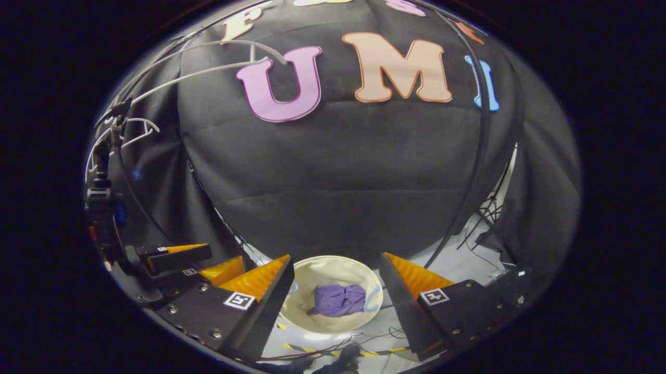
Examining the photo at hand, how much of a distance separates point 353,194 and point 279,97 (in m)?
0.459

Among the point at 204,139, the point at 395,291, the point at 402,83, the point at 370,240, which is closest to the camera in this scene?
the point at 395,291

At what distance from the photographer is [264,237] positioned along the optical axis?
2.521 feet

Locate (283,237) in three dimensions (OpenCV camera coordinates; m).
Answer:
(-0.247, 0.257, 0.755)

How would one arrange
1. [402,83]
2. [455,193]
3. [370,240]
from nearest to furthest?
[402,83]
[455,193]
[370,240]

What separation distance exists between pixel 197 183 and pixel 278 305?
28.83 inches

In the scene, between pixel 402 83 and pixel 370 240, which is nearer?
pixel 402 83

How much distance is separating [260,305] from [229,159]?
2.051 ft

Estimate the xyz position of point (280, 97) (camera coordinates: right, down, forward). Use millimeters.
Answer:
(-167, -329, 426)

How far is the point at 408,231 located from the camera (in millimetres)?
728

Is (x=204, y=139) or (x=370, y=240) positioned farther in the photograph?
(x=370, y=240)

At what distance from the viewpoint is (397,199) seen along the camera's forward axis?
2.012ft

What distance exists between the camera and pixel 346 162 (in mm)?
538

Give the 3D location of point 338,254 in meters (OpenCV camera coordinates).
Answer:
(0.023, 0.382, 0.822)

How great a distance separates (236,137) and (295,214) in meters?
0.419

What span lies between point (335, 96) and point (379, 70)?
163mm

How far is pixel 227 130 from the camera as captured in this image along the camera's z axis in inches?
18.52

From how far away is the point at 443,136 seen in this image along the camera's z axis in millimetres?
447

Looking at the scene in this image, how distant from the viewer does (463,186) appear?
564 millimetres

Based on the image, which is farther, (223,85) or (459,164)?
(459,164)

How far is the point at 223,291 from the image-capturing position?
64 mm

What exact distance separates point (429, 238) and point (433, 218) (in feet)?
0.628

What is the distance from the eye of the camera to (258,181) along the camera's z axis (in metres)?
0.591
